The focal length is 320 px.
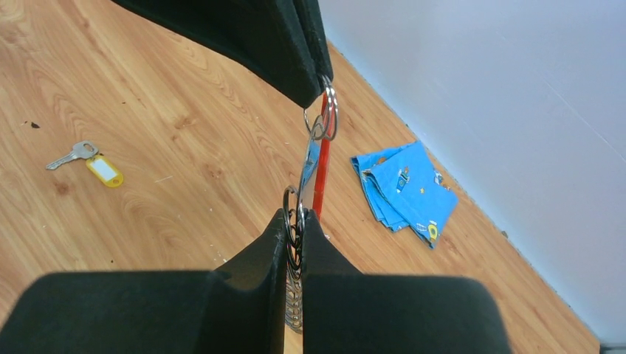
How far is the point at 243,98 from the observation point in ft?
1.75

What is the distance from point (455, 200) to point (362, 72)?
351 millimetres

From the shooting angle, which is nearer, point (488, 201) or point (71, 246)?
point (71, 246)

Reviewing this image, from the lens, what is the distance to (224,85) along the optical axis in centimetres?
52.8

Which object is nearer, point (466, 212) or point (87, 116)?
point (87, 116)

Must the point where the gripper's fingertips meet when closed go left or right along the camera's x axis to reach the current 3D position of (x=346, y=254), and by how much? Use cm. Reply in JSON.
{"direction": "right", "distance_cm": 6.0}

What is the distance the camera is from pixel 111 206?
0.36m

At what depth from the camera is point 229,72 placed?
0.55 metres

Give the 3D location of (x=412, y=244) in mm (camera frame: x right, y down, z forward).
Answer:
(174, 118, 540)

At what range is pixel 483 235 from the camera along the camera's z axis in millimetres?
639

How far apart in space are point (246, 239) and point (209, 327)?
0.39 meters

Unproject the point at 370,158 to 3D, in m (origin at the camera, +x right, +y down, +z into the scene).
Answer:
(0.108, -0.029, 0.572)

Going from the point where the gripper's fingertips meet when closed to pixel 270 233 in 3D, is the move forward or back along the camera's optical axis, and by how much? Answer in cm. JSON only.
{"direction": "back", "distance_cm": 4.0}

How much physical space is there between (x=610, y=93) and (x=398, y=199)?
361 millimetres

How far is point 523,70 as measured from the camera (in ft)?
1.79

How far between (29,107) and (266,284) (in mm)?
464

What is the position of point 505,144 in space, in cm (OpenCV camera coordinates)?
(38.1, -5.9, 61.5)

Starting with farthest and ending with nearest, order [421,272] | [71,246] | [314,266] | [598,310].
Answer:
[598,310]
[421,272]
[71,246]
[314,266]

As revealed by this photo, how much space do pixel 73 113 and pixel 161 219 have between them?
0.18 m

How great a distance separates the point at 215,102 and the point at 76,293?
1.657 feet

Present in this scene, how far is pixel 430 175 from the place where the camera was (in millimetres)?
622

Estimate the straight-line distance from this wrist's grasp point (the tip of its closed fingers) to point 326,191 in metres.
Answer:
0.36

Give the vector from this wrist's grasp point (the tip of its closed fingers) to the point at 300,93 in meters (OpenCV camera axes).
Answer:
(0.003, -0.047, -0.041)

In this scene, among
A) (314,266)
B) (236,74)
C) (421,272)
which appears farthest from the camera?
(236,74)

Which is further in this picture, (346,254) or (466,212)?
(466,212)

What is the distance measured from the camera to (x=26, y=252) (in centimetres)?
30.9

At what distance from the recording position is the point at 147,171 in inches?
15.79
